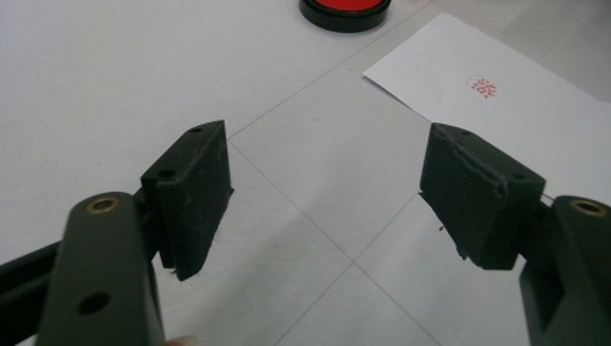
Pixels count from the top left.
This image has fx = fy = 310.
From the viewpoint of this photo, the spot at pixel (35, 108) is eighteen centimetres away.
For the spot at pixel (120, 108) versus the spot at pixel (250, 280), closer to the camera is the spot at pixel (250, 280).
From where the picture was taken, the spot at pixel (28, 173) is about fifteen centimetres away.
Measured from the camera, the farther of the spot at pixel (163, 235) and the spot at pixel (385, 274) is the spot at pixel (385, 274).
The image puts the spot at pixel (41, 75) at a depth of nineteen centimetres.
The spot at pixel (35, 108) lies at a distance from the spot at pixel (250, 280) of about sixteen centimetres.
The vector from the spot at pixel (385, 274) to the spot at pixel (28, 173) has a length of eighteen centimetres.
